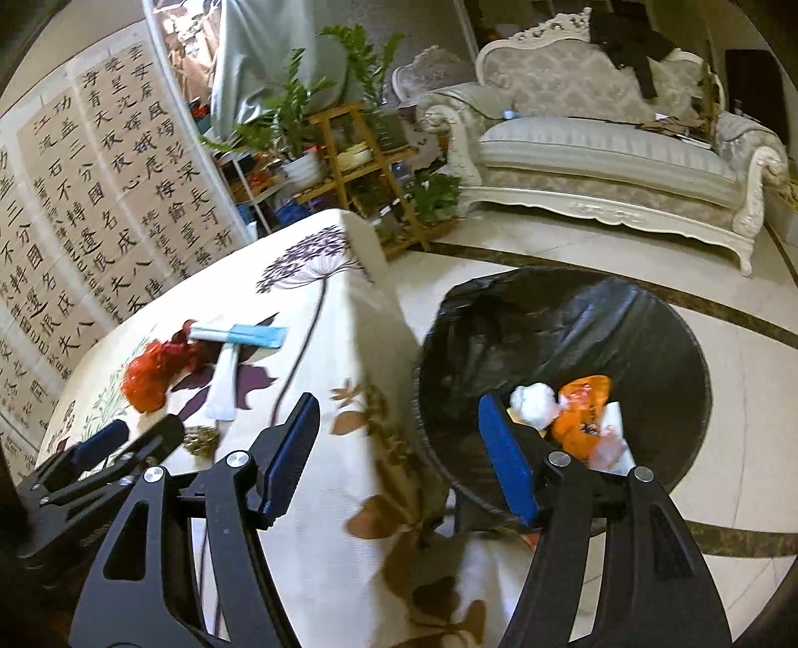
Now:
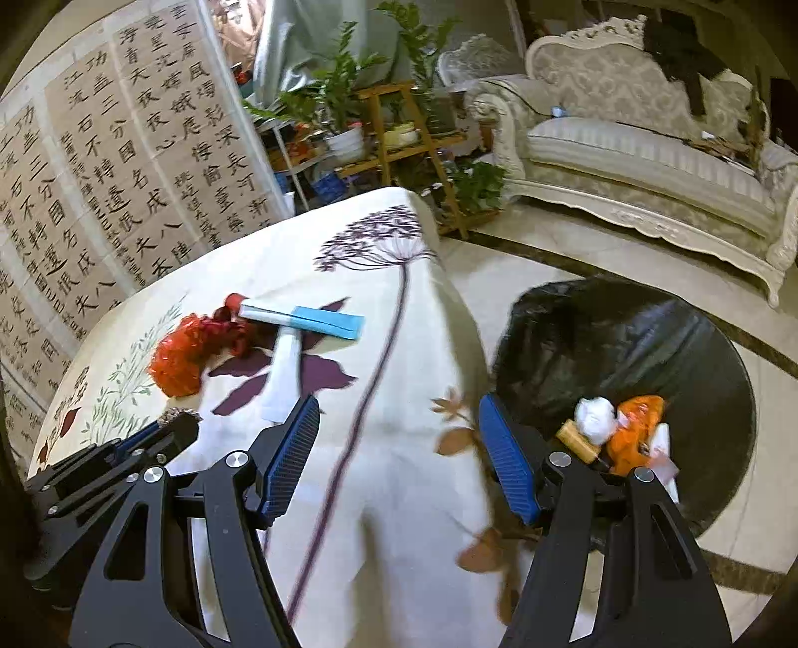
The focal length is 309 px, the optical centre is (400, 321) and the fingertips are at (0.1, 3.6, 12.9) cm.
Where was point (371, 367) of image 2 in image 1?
[288, 368]
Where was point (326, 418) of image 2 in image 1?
[252, 413]
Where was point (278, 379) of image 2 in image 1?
[218, 387]
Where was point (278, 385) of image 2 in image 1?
[218, 392]
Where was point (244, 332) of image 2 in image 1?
[195, 350]
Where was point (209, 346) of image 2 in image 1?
[170, 366]
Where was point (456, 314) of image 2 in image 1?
[372, 318]
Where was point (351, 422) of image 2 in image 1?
[269, 415]
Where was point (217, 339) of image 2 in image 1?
[176, 359]
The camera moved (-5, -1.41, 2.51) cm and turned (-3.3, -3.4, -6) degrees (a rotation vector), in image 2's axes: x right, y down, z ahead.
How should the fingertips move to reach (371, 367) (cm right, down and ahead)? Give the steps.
Same point in image 1: (288, 368)
Lens distortion: too large to triangulate
Depth ~ 18.1 cm
Right of the camera = (x - centre x) * depth / focal length = (371 - 400) * 18.1 / 309 = -1.7 cm
Down from the camera = (y - centre y) * depth / focal length = (367 - 321) * 18.1 / 309 = 2.7 cm
Offset = (right, down, depth) - fingertips = (-1.7, 2.7, 18.1) - (0.1, 3.6, 12.9) = (-1.8, -0.9, 5.2) cm
If I closed now, would that point be between the fingertips? no
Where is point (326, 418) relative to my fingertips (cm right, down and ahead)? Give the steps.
Same point in image 1: (252, 413)
Lens distortion: too large to triangulate
Depth ~ 16.3 cm
Right of the camera ~ -4.1 cm
Down from the camera ~ 5.4 cm
Offset = (right, down, depth) - fingertips = (-4.1, 5.4, 16.3) - (0.1, 3.6, 12.9) = (-4.2, 1.8, 3.4) cm
If I closed now, would that point be between the fingertips? no
